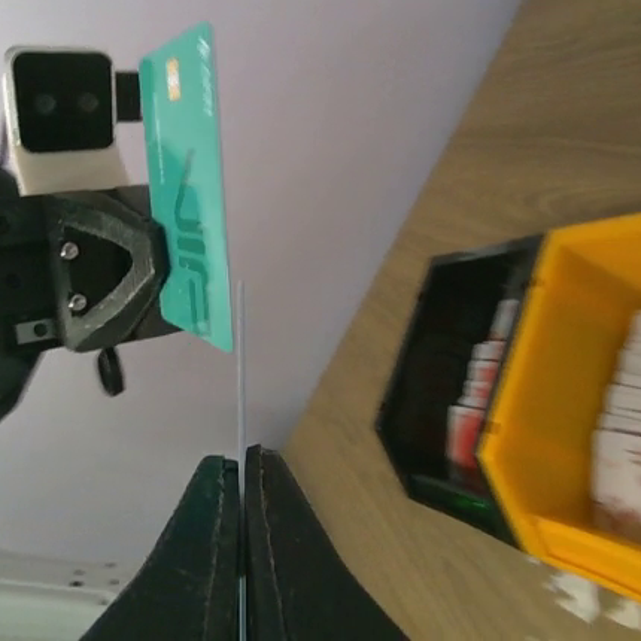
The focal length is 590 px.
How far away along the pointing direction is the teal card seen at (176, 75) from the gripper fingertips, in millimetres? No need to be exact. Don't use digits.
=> Ninety-seven millimetres
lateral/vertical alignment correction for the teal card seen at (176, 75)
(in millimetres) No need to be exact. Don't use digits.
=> Eighteen millimetres left and fifty-three millimetres up
